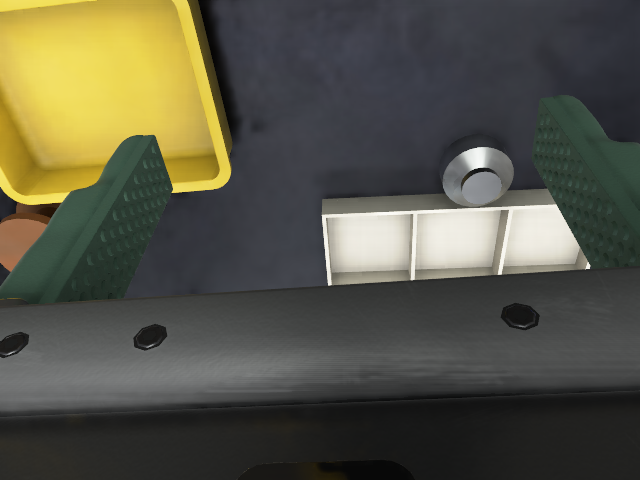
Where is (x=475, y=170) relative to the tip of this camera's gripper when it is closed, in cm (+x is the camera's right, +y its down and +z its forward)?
(10.4, -2.2, 22.3)

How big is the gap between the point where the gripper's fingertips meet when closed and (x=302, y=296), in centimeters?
9.1

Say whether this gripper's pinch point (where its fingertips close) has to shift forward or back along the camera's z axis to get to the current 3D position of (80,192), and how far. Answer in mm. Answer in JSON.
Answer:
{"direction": "back", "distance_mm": 25}

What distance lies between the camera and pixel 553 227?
1.468 ft

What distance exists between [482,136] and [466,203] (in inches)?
2.02

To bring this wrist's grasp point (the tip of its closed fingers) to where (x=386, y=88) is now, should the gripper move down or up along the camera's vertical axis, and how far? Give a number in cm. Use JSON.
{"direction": "up", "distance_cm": 7.9}

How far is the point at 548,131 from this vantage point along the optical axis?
14.2 cm

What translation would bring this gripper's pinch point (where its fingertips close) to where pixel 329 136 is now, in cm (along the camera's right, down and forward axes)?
(0.0, -5.0, 24.3)

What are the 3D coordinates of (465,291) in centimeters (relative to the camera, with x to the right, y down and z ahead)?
(2.0, 0.7, 7.5)

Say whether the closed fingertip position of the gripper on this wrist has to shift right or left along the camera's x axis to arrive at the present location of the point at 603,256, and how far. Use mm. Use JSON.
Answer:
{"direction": "right", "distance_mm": 53}

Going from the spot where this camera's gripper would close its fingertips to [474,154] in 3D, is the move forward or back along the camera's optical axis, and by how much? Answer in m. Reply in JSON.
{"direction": "forward", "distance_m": 0.224}

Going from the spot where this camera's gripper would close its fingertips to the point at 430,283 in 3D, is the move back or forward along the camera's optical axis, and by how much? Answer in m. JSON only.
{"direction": "back", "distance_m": 0.084}

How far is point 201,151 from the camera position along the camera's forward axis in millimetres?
409

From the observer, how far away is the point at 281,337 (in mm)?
72

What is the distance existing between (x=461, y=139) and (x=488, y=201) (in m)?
0.050

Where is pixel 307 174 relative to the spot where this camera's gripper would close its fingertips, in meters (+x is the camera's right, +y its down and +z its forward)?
(-0.017, -0.024, 0.265)

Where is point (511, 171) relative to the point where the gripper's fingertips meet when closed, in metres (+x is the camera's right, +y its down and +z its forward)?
(0.134, -0.022, 0.233)

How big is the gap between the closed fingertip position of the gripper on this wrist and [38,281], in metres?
0.091

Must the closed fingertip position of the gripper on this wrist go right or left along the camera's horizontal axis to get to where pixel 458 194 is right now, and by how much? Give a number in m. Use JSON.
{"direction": "right", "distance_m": 0.097}

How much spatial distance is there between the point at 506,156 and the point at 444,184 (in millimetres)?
48
